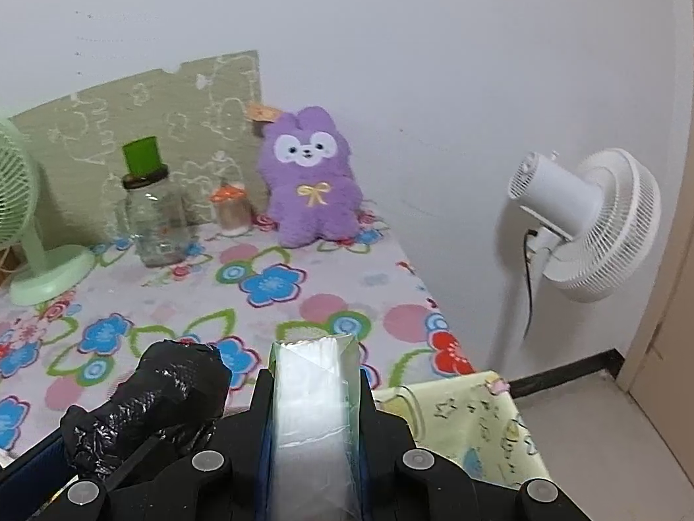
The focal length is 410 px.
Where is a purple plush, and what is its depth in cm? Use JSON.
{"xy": [304, 162], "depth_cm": 56.9}
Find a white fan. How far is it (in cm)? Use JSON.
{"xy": [600, 213], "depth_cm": 54.7}
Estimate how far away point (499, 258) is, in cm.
83.0
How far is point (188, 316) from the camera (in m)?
0.475
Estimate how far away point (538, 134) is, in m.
0.687
